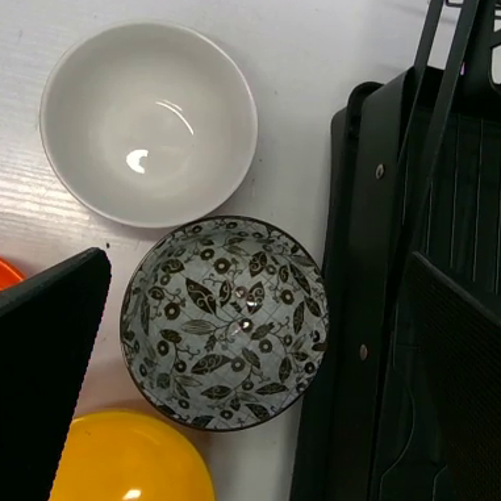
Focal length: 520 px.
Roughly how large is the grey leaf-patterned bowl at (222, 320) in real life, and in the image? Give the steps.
Actual size ≈ 11.5 cm
Edge pixels: (224, 217), (224, 429)
Size in the image = 429 - 217 = 212 px
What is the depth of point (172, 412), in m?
0.268
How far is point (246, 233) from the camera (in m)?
0.302
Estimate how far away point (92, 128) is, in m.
0.313
